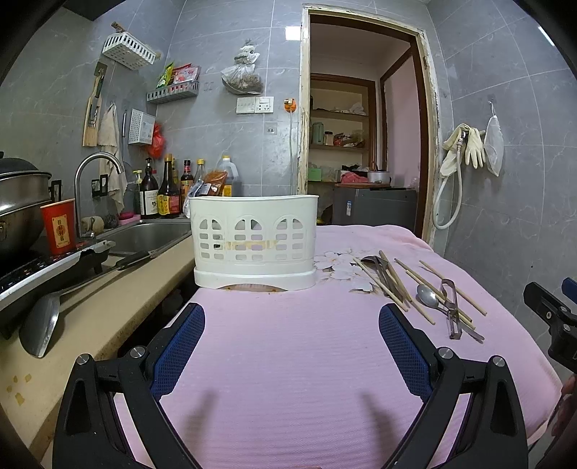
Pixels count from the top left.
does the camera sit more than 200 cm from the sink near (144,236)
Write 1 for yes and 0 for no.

0

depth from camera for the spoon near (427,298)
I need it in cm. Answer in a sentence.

Seen from the camera, the spoon near (427,298) lies at a depth of 25.9 cm.

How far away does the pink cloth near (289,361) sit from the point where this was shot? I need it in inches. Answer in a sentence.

The depth of the pink cloth near (289,361) is 6.7 in.

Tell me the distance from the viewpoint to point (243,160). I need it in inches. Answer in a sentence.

Along the camera's viewing axis, point (243,160) is 37.0 in out.

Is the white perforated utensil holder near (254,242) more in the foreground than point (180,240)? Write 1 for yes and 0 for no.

1

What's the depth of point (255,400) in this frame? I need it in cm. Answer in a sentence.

The camera sees point (255,400) at a depth of 12.8 cm.

